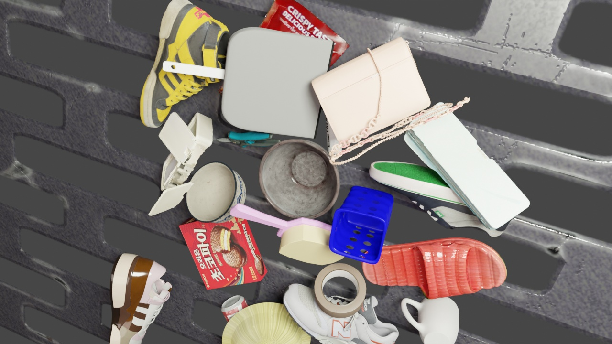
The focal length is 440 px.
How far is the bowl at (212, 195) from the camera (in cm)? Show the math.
Opposite edges: (215, 162), (215, 222)
Real size parallel to the image plane ≈ 11.4 cm
Apparent size = 222 − 162 = 60 px
Distance from the camera = focal length × real size ÷ apparent size = 440 × 11.4 ÷ 60 = 83.6 cm
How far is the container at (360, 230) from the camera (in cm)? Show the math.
Opposite edges: (369, 188), (351, 258)
Real size parallel to the image plane ≈ 12.3 cm
Apparent size = √((369 − 351)² + (258 − 188)²) = 72 px
Distance from the camera = focal length × real size ÷ apparent size = 440 × 12.3 ÷ 72 = 75.2 cm
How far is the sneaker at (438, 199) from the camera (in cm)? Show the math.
Opposite edges: (383, 161), (496, 237)
Real size parallel to the image plane ≈ 21.9 cm
Apparent size = √((496 − 383)² + (237 − 161)²) = 136 px
Distance from the camera = focal length × real size ÷ apparent size = 440 × 21.9 ÷ 136 = 70.9 cm
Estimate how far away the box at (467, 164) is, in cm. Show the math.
Opposite edges: (424, 123), (510, 221)
Real size parallel to the image plane ≈ 19.2 cm
Apparent size = √((510 − 424)² + (221 − 123)²) = 130 px
Distance from the camera = focal length × real size ÷ apparent size = 440 × 19.2 ÷ 130 = 65.0 cm
